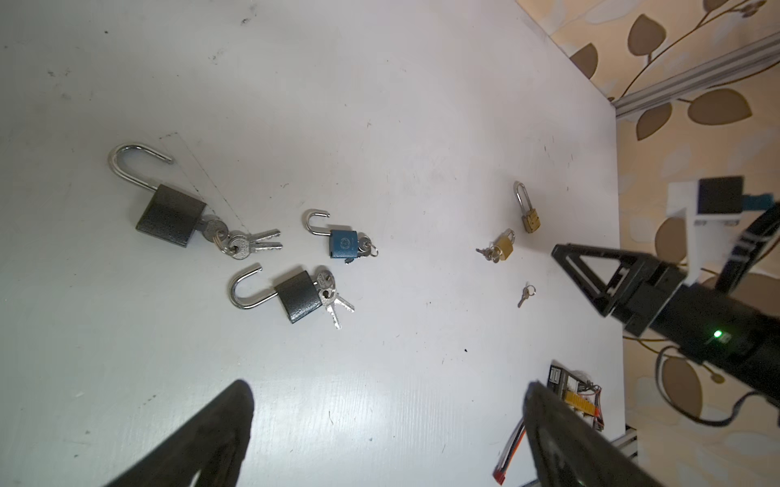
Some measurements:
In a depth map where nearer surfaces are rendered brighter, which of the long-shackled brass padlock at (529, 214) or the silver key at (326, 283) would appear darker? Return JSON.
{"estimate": "the long-shackled brass padlock"}
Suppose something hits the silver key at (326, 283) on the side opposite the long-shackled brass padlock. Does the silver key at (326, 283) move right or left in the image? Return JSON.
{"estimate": "right"}
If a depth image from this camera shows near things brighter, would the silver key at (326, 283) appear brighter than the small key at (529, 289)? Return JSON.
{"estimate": "yes"}
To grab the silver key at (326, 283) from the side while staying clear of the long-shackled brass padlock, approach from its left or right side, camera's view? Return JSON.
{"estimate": "left"}
